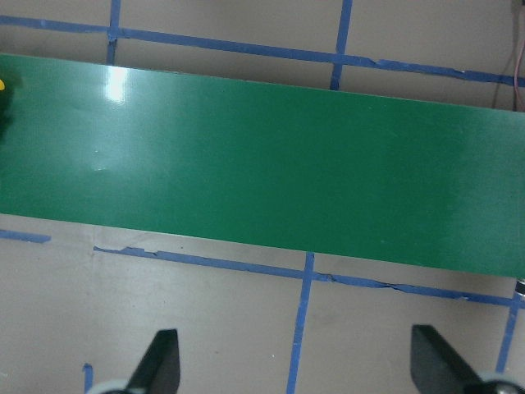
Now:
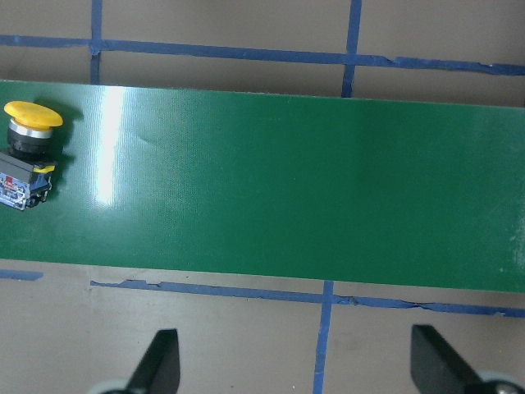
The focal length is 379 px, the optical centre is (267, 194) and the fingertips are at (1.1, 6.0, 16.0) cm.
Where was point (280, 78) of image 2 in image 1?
[277, 71]
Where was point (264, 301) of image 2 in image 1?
[250, 274]
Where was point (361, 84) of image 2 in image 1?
[347, 81]
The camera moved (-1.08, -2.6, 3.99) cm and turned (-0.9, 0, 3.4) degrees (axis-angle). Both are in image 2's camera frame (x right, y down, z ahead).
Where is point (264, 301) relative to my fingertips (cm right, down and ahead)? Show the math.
In image 1: (250, 274)
Lens distortion: small
Without the rotation = (250, 274) rotated by (0.9, 0, -3.4) degrees = (255, 269)
Parallax in y = 269 - 301 = -32 px
Pixels from centre = 269 - 194 = 75 px
Depth = (focal length * move down - pixels from centre * move ahead) / parallax = (379 * (-2.6) - 75 * 3.99) / (-32) = (-985.4 - 299.25) / (-32) = -1284.65 / (-32) = 40.1 cm
Right of the camera = (x - centre x) * depth / focal length = (264 - 267) * 40.1 / 379 = -0.3 cm
Down from the camera = (y - centre y) * depth / focal length = (301 - 194) * 40.1 / 379 = 11.3 cm
From the fingertips = (right, down, depth) - fingertips = (-0.3, 11.3, 40.1) - (1.1, 6.0, 16.0) = (-1.4, 5.3, 24.1) cm
If I closed now, would that point be between the fingertips? no
